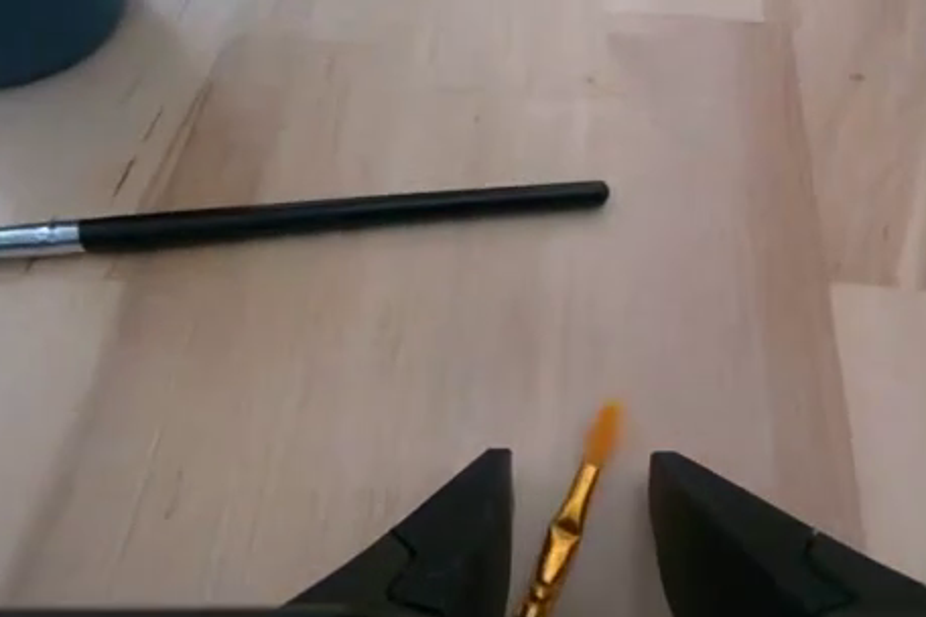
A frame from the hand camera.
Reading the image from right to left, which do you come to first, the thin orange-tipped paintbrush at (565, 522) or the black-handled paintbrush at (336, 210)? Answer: the thin orange-tipped paintbrush
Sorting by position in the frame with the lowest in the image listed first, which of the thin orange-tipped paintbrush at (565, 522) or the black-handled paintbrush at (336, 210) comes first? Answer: the thin orange-tipped paintbrush
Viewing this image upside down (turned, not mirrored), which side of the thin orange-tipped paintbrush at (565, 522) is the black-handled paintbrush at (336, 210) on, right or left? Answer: right
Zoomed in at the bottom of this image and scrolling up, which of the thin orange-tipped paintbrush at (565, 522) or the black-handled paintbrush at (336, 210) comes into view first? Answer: the thin orange-tipped paintbrush
